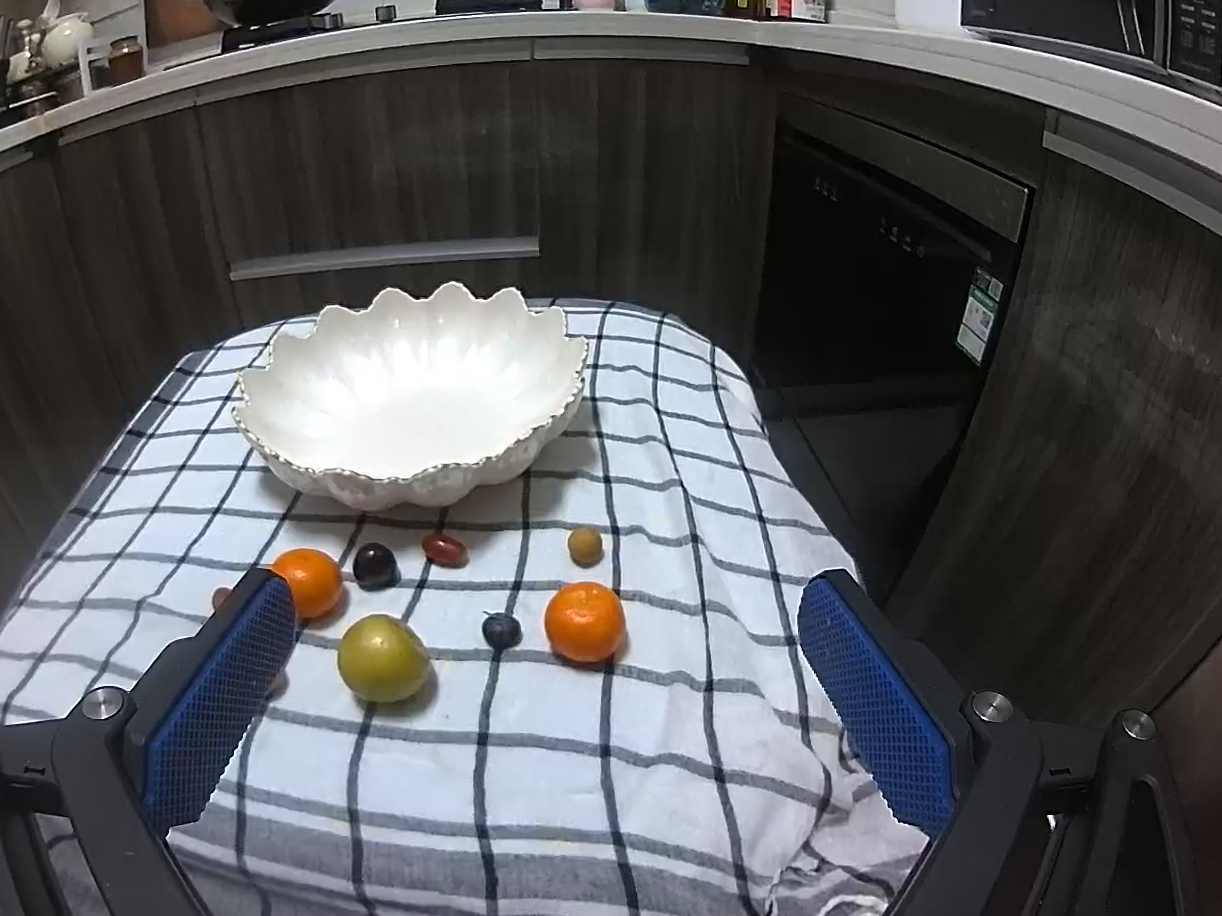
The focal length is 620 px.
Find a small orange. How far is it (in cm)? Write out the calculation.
Pixel: (585, 623)
Opposite edges: (544, 622), (624, 622)
Apparent size = 624 - 544 = 80 px
Actual size: about 4.2 cm
Depth = focal length * actual size / apparent size = 620 * 4.2 / 80 = 32.5 cm
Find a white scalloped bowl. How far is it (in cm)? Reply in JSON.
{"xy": [401, 401], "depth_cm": 53.3}
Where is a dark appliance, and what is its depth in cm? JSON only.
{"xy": [890, 239], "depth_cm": 61.3}
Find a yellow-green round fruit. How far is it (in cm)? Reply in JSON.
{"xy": [385, 663], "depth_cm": 27.1}
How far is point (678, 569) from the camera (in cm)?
36.1
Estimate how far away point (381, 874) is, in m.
0.207
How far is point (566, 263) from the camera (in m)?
1.065
